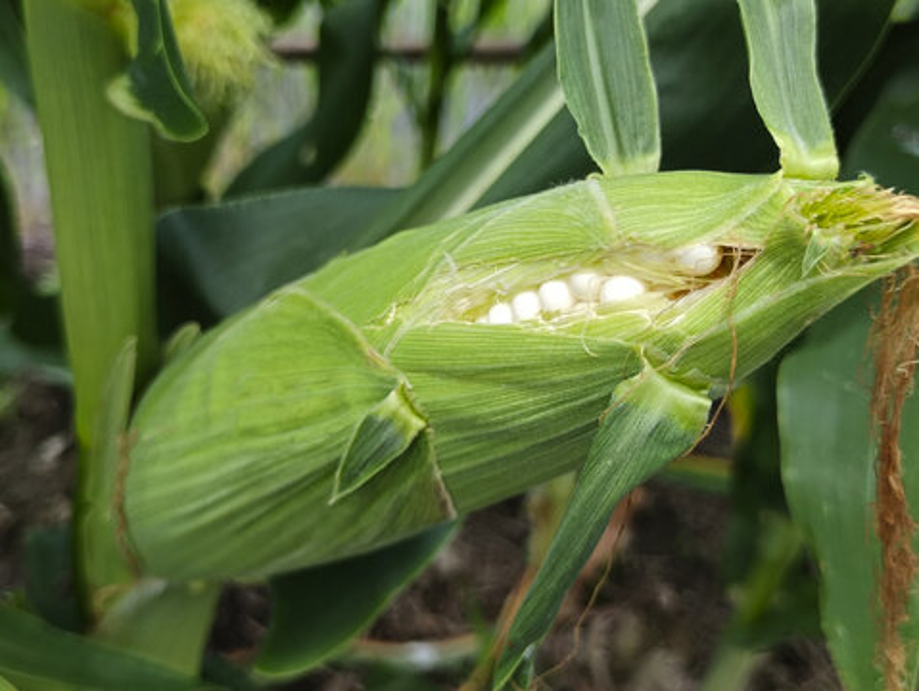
(1) What's nearer the camera in this picture, the surface at (852, 18) or the leaf blade @ (332, 613)?
Solution: surface at (852, 18)
(2) The green leaf sheath @ (271, 450) or the surface at (636, 404), farther from camera?
Solution: green leaf sheath @ (271, 450)
(3) I'd like the distance from the camera to the pointed leaf tip @ (378, 442). (in centimetres)
Solution: 26.9
(4) How far does the surface at (501, 233) lie from the point of view of this shot? (in centimetres)
Solution: 26.6
